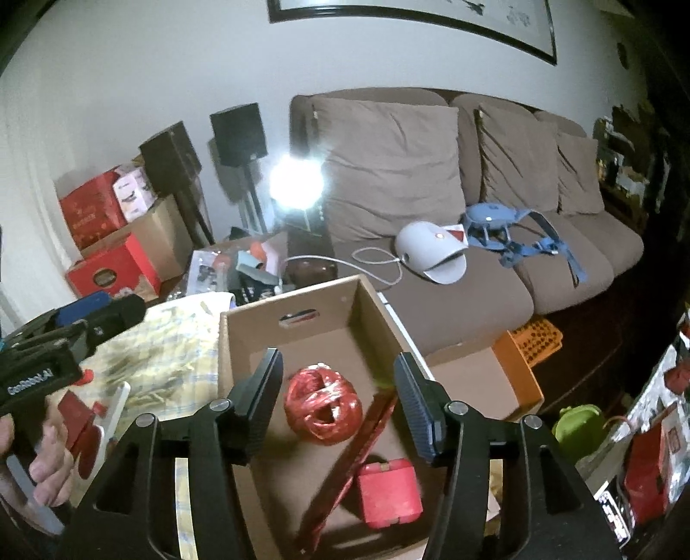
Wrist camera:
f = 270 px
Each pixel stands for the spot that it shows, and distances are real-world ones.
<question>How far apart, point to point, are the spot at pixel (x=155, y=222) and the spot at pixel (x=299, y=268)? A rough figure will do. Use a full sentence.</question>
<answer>The real-world distance between the spot at pixel (x=155, y=222) and the spot at pixel (x=299, y=268) is approximately 58 centimeters.</answer>
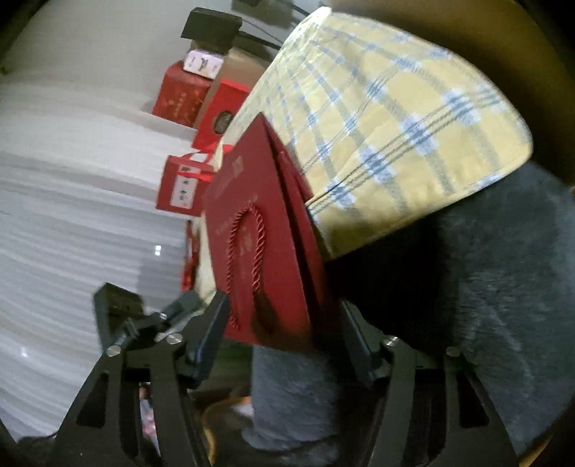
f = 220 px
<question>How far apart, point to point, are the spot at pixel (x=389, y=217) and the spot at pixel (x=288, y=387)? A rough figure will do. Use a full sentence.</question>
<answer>The real-world distance between the spot at pixel (x=389, y=217) and the spot at pixel (x=288, y=387) is approximately 16 centimeters.</answer>
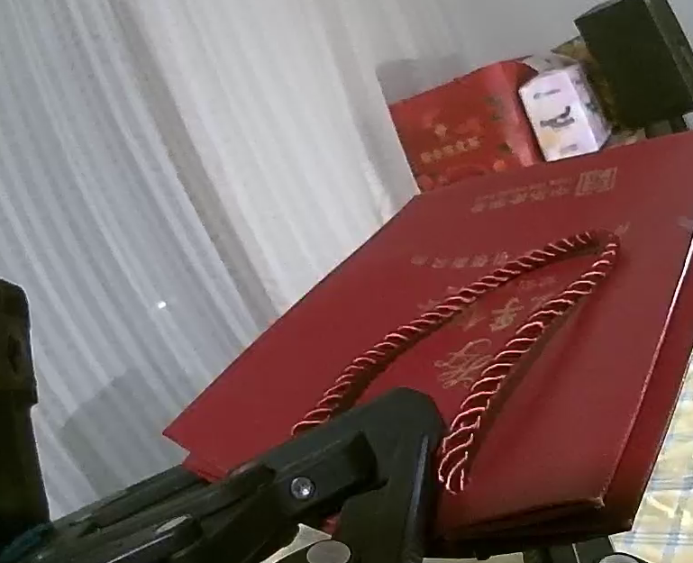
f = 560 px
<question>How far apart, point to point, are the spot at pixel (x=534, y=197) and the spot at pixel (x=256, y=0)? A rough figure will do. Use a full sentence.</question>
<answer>The real-world distance between the spot at pixel (x=534, y=197) and the spot at pixel (x=256, y=0) is approximately 80 centimeters.</answer>
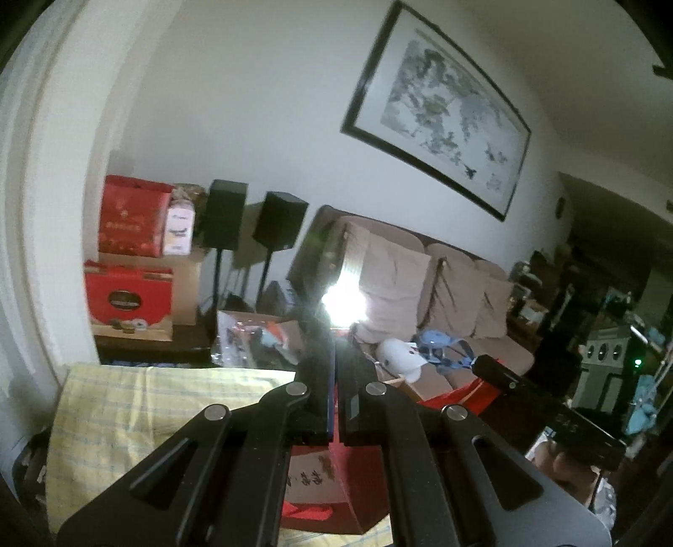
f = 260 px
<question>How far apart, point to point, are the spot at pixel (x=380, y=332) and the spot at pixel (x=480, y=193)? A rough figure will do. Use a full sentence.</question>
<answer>The real-world distance between the spot at pixel (x=380, y=332) and the spot at pixel (x=480, y=193) is approximately 137 centimeters.</answer>
